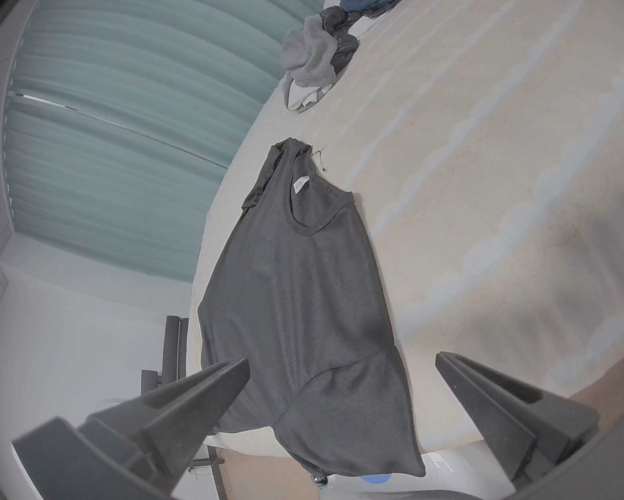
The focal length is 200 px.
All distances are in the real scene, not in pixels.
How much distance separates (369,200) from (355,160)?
0.203 feet

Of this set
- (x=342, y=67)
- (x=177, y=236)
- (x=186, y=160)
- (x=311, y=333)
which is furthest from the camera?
(x=177, y=236)

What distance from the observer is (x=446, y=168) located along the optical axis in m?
0.121

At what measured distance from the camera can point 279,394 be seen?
0.656 ft

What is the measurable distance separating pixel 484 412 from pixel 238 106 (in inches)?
69.09

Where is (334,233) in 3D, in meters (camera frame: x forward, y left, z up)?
(0.195, -0.022, 0.016)

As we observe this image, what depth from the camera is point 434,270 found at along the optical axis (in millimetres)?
113

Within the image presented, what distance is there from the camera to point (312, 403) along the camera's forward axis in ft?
0.506

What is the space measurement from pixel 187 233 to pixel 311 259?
226.0 centimetres

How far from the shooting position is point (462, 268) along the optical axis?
99 mm

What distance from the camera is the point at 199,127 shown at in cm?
131.5

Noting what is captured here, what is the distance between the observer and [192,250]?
222.7cm

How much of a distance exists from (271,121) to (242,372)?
30.58 inches

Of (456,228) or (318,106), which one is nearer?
(456,228)

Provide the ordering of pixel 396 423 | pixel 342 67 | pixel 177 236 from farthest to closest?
pixel 177 236, pixel 342 67, pixel 396 423

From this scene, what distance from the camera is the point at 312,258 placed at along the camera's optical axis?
8.53 inches

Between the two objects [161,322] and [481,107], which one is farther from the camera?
[161,322]

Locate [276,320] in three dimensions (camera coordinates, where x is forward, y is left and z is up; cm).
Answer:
(24.2, 4.4, -8.6)

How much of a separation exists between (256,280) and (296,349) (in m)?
0.155

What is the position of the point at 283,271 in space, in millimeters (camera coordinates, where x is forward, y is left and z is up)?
(258, 36, -27)

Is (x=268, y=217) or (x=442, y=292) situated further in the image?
(x=268, y=217)

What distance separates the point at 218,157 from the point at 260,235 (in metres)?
1.536

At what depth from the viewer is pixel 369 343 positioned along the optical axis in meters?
0.131
